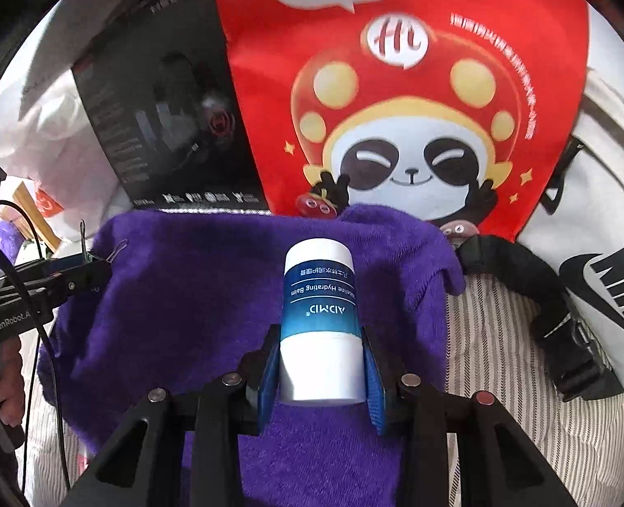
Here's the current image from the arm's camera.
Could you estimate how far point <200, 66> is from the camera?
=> 5.3 inches, roughly.
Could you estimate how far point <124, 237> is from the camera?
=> 8.6 inches, roughly.
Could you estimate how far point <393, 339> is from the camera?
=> 5.8 inches, roughly.
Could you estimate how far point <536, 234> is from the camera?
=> 5.9 inches, roughly.
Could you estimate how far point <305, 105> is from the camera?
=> 5.4 inches, roughly.
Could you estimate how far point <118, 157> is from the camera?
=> 8.4 inches, roughly.
